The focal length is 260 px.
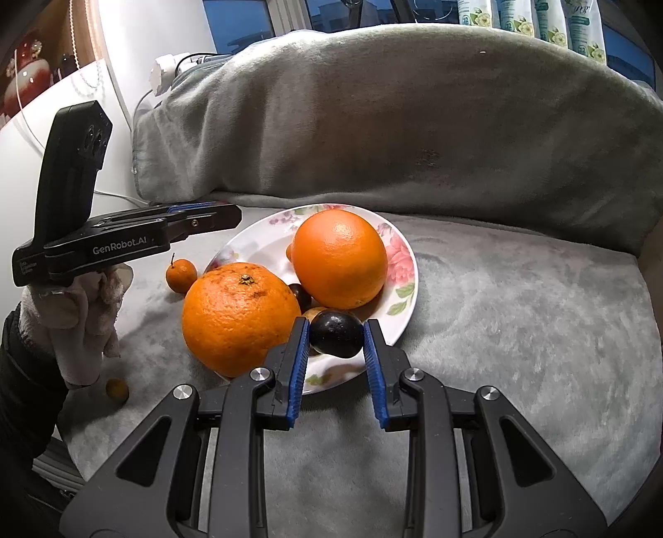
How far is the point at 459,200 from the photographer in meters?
0.23

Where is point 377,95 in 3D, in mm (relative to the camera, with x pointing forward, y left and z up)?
(183, -38, 141)

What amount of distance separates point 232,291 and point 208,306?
0.01m

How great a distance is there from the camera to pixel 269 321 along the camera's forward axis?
12.5 centimetres

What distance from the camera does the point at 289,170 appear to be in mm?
285

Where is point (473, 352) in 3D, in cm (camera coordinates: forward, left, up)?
(14.2, -9.2, -6.0)

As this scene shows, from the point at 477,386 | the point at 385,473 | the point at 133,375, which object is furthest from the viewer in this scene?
the point at 133,375

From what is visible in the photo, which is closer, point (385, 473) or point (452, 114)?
point (385, 473)

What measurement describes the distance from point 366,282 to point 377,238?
0.03 metres

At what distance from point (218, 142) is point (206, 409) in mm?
307

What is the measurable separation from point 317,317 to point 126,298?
0.999ft

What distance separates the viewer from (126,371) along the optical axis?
0.17m

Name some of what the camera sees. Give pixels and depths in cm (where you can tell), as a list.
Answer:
- flowered white plate [265, 232]: 24.1 cm
- small tangerine [181, 275]: 22.8 cm
- tiny orange fruit [117, 389]

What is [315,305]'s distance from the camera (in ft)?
0.60

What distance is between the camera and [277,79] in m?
0.20

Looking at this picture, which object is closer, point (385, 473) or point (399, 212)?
point (385, 473)

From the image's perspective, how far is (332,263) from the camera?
0.493 ft

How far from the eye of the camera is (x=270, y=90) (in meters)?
0.22
